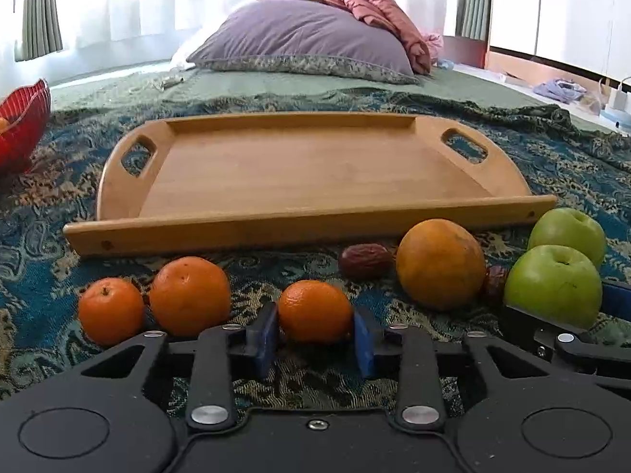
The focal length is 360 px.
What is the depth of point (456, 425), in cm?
5.6
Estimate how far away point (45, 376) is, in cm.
12.3
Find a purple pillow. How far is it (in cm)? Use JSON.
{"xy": [304, 41], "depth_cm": 92.0}
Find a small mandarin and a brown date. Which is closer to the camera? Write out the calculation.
Small mandarin: pixel (314, 311), depth ≈ 13.8 cm
Brown date: pixel (364, 261), depth ≈ 19.7 cm
Compare the depths: 13.8 < 19.7
Closer to the camera: small mandarin
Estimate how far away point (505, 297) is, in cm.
16.7
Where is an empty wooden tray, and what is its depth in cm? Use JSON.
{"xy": [300, 175], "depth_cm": 31.0}
